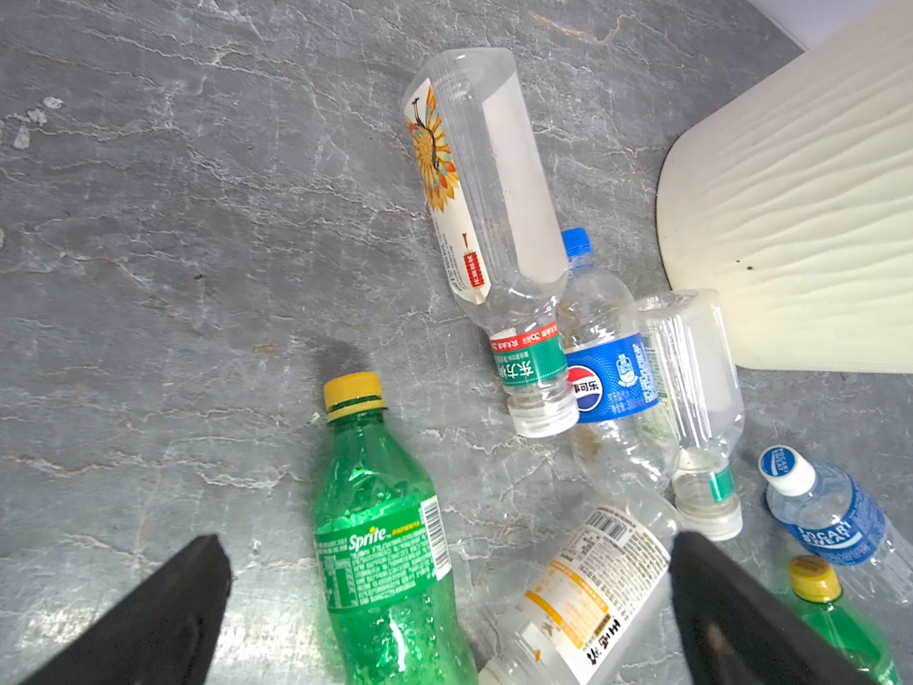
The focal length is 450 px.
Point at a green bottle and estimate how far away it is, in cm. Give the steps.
Location: (379, 526)
Edge pixels: (319, 559), (445, 538)
Size in the image = √((445 − 319)² + (559 − 538)²) = 128 px
Actual size ≈ 5.7 cm
Depth = focal length × actual size / size in the image = 450 × 5.7 / 128 = 20.0 cm
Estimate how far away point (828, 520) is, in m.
0.339
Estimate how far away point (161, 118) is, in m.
0.235
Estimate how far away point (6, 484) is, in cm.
19.0
